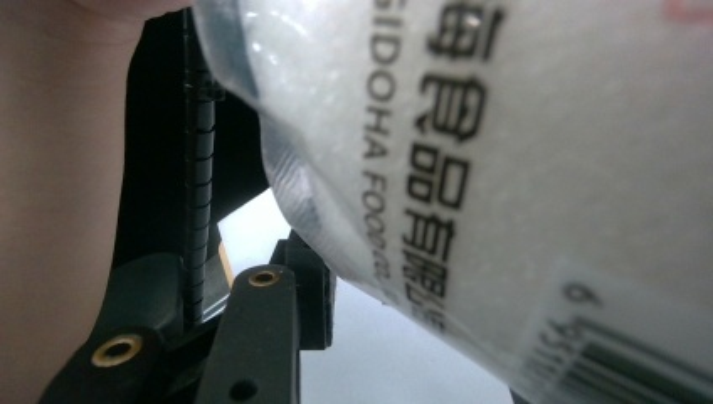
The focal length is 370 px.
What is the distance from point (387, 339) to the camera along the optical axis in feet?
0.803

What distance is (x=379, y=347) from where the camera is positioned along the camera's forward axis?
24.3 centimetres

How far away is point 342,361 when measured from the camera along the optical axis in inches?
9.75

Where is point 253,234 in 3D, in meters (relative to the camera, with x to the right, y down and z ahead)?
(-0.108, 0.035, 0.385)

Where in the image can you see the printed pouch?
(503, 169)

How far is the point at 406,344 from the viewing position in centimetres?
23.7

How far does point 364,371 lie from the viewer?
9.31 inches

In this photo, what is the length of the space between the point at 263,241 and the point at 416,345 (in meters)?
0.197

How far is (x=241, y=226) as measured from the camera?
403mm

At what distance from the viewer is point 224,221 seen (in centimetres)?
42.2

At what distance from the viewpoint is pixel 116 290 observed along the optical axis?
25.3cm

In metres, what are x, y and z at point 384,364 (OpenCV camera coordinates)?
(0.018, 0.104, 0.234)

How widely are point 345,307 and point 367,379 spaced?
0.058 meters
